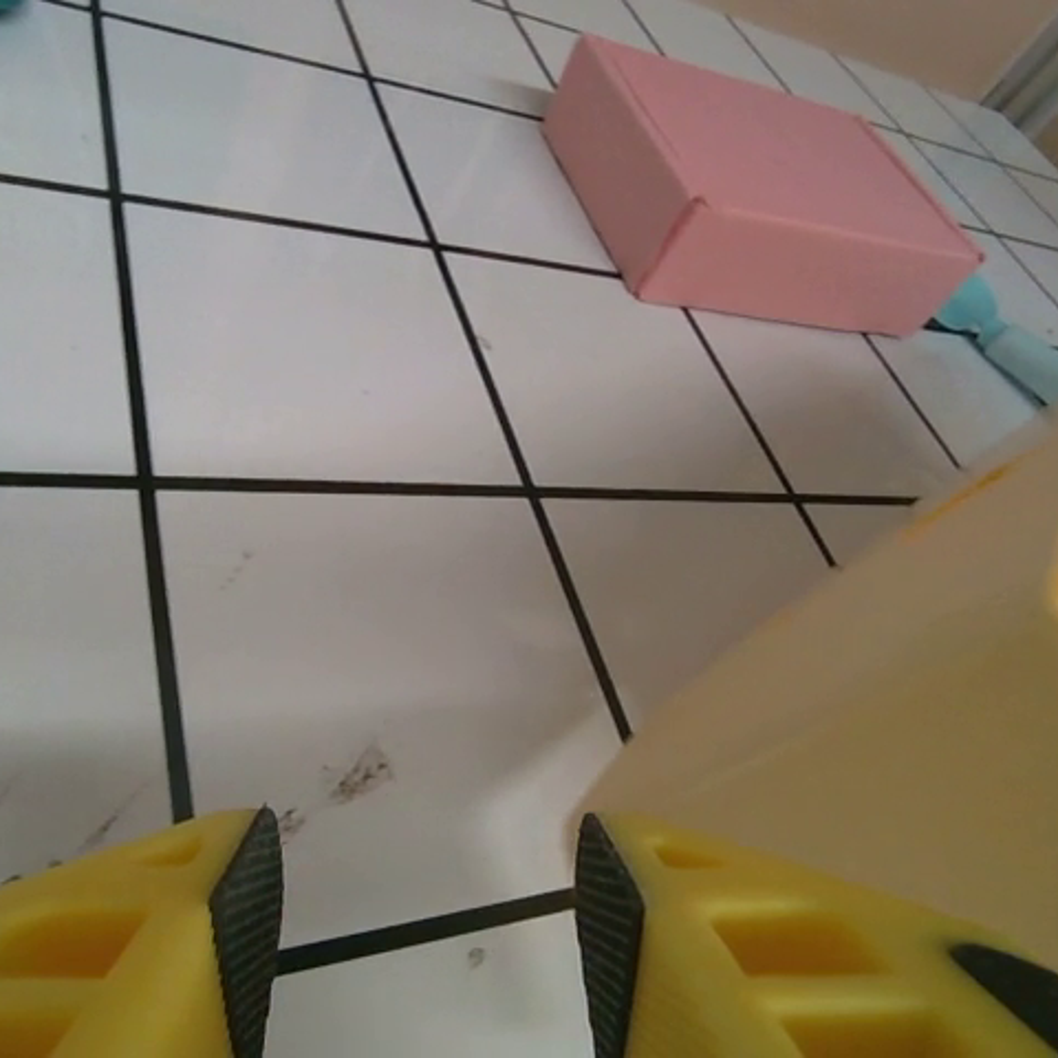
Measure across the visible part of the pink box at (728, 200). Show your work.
Real size ≈ 17.4 cm
Edges: (552, 148), (970, 272)
Apparent size = √((970 − 552)² + (272 − 148)²) = 436 px
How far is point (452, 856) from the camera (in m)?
0.166
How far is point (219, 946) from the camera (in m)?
0.072
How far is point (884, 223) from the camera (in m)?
0.328
